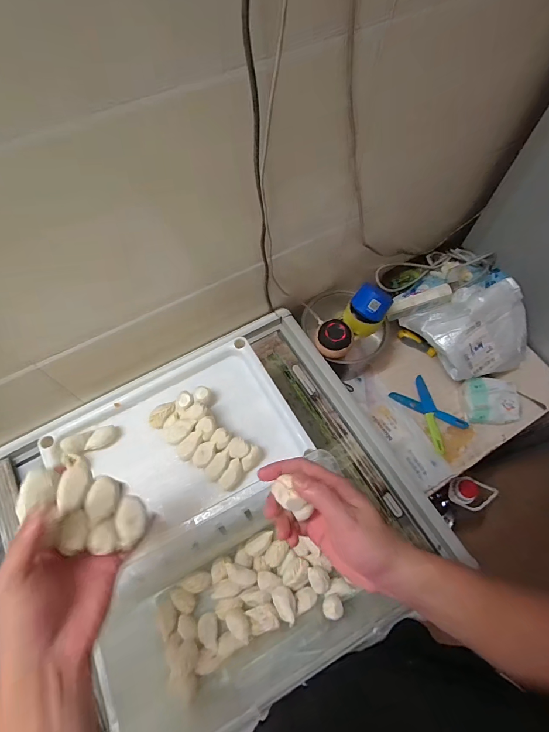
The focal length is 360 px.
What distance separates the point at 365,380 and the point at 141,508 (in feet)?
2.076

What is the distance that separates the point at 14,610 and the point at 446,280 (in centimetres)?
90.6

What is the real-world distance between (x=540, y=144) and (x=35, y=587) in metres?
1.081

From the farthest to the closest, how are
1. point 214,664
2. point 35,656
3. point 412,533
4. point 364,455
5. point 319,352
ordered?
point 319,352 > point 364,455 > point 412,533 > point 214,664 > point 35,656

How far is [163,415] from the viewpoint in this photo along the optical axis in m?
0.604

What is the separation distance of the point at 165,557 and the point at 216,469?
0.446 feet

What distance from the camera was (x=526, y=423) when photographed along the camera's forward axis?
81.4 centimetres

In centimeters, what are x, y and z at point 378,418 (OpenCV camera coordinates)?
(23.6, 11.9, 82.6)

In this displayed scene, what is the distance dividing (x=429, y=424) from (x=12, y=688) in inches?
31.25

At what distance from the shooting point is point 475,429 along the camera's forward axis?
84.8 cm

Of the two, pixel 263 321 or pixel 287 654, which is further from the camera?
pixel 263 321

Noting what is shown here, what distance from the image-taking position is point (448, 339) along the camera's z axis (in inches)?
30.92

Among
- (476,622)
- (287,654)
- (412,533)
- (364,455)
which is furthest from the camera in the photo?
(364,455)

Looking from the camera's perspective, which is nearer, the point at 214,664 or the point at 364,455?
the point at 214,664

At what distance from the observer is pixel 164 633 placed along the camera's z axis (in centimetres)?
55.9

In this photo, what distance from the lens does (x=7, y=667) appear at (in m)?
0.277

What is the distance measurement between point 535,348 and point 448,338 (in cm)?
38.0

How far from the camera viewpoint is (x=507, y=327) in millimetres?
784

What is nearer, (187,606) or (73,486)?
(73,486)

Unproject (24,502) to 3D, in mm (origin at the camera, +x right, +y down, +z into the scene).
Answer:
(-230, 126, 335)

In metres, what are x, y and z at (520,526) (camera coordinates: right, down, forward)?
(0.901, 0.588, 1.333)

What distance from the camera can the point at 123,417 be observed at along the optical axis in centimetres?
62.9

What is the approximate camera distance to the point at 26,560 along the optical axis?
0.300m
